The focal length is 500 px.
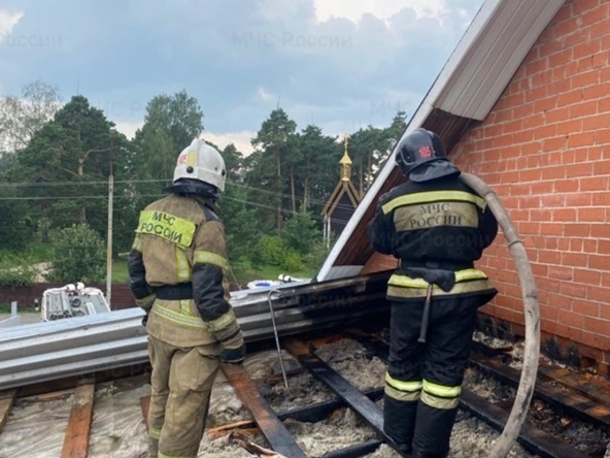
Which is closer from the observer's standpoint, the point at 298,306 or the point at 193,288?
the point at 193,288

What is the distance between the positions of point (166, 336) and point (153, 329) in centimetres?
13

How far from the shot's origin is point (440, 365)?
2685 mm

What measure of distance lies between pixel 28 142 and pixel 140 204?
39.6 ft

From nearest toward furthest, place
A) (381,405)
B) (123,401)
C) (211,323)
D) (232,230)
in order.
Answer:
(211,323)
(381,405)
(123,401)
(232,230)

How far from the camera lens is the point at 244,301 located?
4.73 m

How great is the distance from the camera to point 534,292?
2.33 metres

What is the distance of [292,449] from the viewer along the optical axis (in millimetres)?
2880

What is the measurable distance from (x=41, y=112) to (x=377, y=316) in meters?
45.0

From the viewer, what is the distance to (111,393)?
431cm

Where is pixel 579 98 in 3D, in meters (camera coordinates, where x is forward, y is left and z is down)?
(3.52, -1.97, -0.93)

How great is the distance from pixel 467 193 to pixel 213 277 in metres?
1.46

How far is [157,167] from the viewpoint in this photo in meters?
36.1

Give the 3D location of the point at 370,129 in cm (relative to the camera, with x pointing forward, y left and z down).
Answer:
(3948, -521, -789)

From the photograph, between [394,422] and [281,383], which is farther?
[281,383]

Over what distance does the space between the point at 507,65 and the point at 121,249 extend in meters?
36.2

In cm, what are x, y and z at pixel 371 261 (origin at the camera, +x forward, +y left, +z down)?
(608, -82, 40)

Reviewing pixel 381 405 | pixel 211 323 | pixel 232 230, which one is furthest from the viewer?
pixel 232 230

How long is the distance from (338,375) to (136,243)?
195 centimetres

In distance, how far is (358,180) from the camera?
125ft

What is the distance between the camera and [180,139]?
130ft

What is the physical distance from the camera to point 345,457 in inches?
111

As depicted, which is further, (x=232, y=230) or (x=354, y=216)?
(x=232, y=230)
